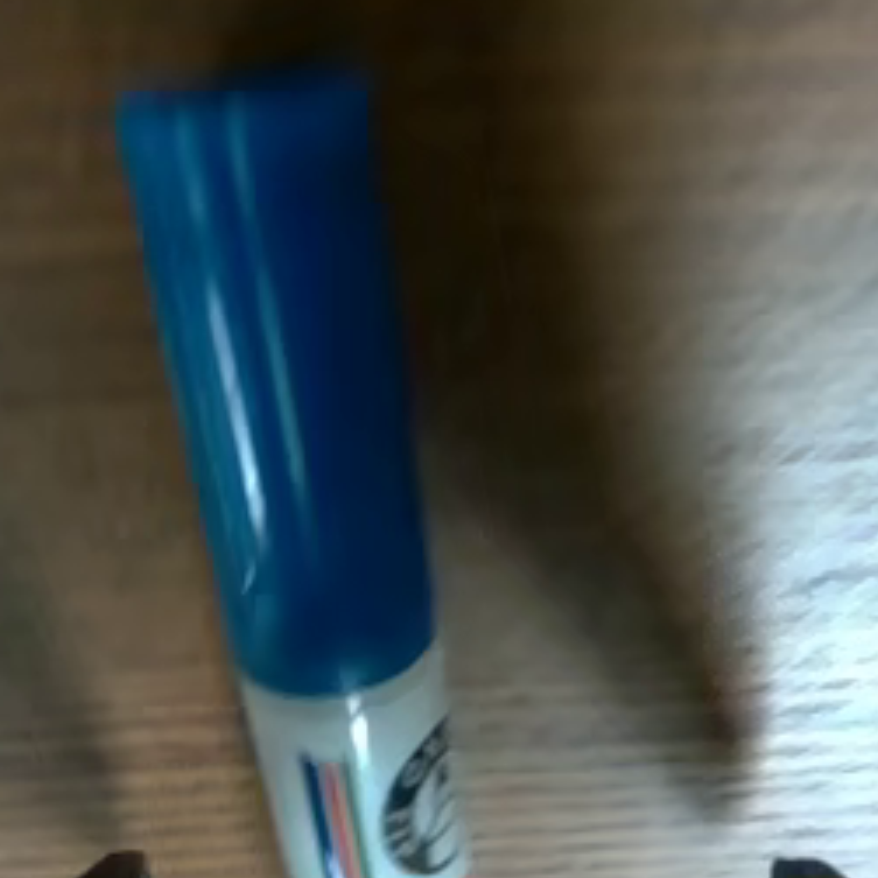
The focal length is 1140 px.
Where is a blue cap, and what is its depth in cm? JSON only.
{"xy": [250, 166], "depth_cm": 6.1}
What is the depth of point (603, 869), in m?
0.107
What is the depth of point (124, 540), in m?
0.088
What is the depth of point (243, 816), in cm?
10.3
